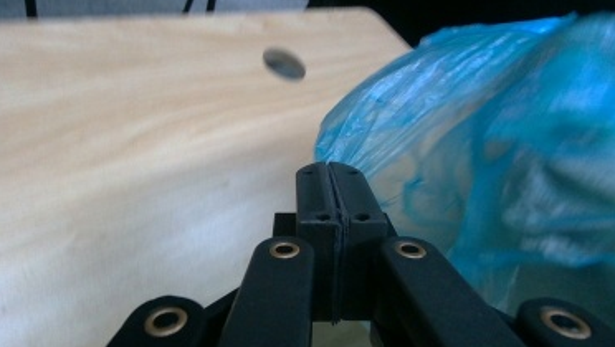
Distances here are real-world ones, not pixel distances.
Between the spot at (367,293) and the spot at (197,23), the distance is 14.1 in.
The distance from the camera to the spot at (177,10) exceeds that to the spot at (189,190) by 43.0 in.
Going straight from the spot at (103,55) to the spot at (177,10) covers 48.0 in.
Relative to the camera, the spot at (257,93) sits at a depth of 13.5 in.
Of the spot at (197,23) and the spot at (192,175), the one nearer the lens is the spot at (192,175).
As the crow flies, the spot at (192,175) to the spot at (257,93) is 4.7 in.
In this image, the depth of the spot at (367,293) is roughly 3.3 in.
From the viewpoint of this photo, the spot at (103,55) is 11.3 in away.
